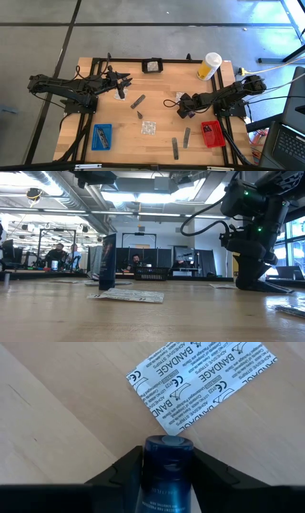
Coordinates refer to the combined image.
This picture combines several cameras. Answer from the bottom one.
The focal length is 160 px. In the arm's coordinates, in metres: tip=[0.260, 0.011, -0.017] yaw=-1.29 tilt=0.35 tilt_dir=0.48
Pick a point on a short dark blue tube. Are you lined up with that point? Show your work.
Short dark blue tube: at (166, 479)
Where the gripper would land: (166, 452)
Offset right in the picture: about -0.001 m
Offset up in the picture: about -0.010 m
Picture right, in the arm's axes = (cos(yaw), sin(yaw)) = (cos(-1.29), sin(-1.29)) = (0.277, -0.961)
Picture up, in the arm's axes = (-sin(yaw), cos(yaw)) = (0.961, 0.277)
Move = offset right * picture right + offset up * picture up = -0.001 * (0.277, -0.961) + (-0.010) * (0.961, 0.277) = (-0.010, -0.002) m
Target = tip + move = (0.260, 0.011) + (-0.010, -0.002) = (0.250, 0.009) m
Length of the move = sqrt((-0.010)^2 + (-0.002)^2) = 0.010 m
Lined up (within 0.02 m)? 0.010 < 0.02, so yes
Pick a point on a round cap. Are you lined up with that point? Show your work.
Round cap: at (149, 466)
Where the gripper would land: (166, 452)
Offset right in the picture: about -0.010 m
Offset up in the picture: about -0.003 m
Picture right, in the arm's axes = (cos(yaw), sin(yaw)) = (cos(-1.29), sin(-1.29)) = (0.277, -0.961)
Picture up, in the arm's axes = (-sin(yaw), cos(yaw)) = (0.961, 0.277)
Move = offset right * picture right + offset up * picture up = -0.010 * (0.277, -0.961) + (-0.003) * (0.961, 0.277) = (-0.006, 0.009) m
Target = tip + move = (0.260, 0.011) + (-0.006, 0.009) = (0.254, 0.020) m
Length of the move = sqrt((-0.006)^2 + 0.009^2) = 0.011 m
Lined up (within 0.02 m)? 0.011 < 0.02, so yes
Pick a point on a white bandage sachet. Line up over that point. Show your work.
White bandage sachet: at (200, 380)
Where the gripper would land: (166, 452)
Offset right in the picture: about 0.023 m
Offset up in the picture: about 0.052 m
Picture right, in the arm's axes = (cos(yaw), sin(yaw)) = (cos(-1.29), sin(-1.29)) = (0.277, -0.961)
Picture up, in the arm's axes = (-sin(yaw), cos(yaw)) = (0.961, 0.277)
Move = offset right * picture right + offset up * picture up = 0.023 * (0.277, -0.961) + 0.052 * (0.961, 0.277) = (0.056, -0.008) m
Target = tip + move = (0.260, 0.011) + (0.056, -0.008) = (0.316, 0.003) m
Length of the move = sqrt(0.056^2 + (-0.008)^2) = 0.057 m
Lined up already (within 0.02 m)? 0.057 >= 0.02, so no
